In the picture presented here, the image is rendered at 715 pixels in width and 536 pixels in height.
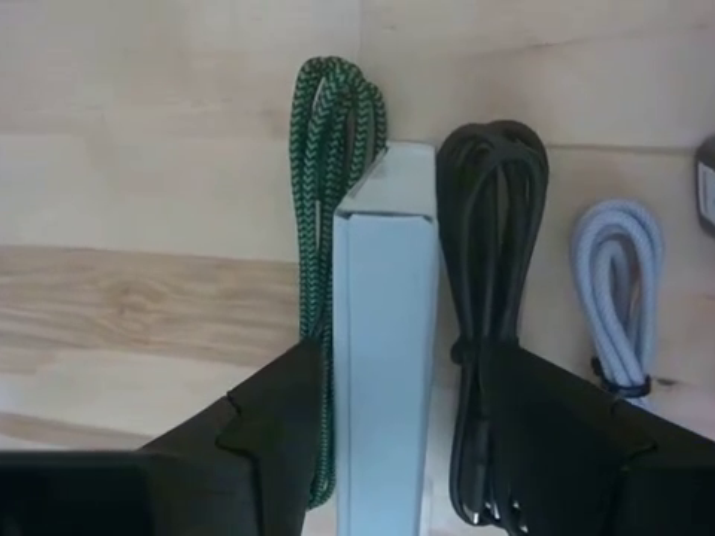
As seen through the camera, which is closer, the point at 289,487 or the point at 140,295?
the point at 289,487

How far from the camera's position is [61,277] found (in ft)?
0.657

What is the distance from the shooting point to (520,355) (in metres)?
0.093

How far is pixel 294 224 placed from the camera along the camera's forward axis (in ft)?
0.554

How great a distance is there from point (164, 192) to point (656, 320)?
174 mm

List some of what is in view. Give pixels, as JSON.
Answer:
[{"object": "black cable", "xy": [493, 300]}]

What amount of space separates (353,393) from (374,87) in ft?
0.304

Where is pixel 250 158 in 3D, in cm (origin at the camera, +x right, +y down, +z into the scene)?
(-3.6, -3.7, 16.4)

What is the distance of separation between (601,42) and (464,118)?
0.041 m

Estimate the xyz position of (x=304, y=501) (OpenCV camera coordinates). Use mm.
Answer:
(-10, 43, 88)

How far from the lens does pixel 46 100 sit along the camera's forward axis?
0.567ft

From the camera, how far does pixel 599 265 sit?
0.454 feet

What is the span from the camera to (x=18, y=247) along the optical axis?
19.9 cm

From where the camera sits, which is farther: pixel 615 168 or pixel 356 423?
pixel 615 168

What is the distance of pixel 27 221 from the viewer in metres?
0.194

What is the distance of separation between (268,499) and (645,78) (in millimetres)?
140

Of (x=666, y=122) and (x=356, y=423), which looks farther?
(x=666, y=122)

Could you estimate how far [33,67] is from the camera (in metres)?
0.169
